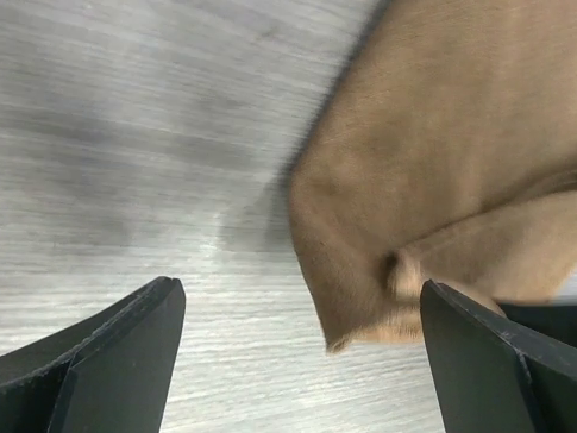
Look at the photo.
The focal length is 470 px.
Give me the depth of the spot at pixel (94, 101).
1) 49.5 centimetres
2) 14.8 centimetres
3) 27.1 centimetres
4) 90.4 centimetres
2)
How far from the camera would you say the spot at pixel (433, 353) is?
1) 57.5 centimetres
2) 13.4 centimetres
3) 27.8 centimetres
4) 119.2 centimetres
2)
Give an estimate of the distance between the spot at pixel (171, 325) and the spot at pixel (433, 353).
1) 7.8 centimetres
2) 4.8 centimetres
1)
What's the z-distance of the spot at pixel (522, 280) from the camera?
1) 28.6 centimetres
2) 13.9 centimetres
1)
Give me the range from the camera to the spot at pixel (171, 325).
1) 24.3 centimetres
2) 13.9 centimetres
2)
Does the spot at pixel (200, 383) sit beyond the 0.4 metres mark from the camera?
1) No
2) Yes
1)
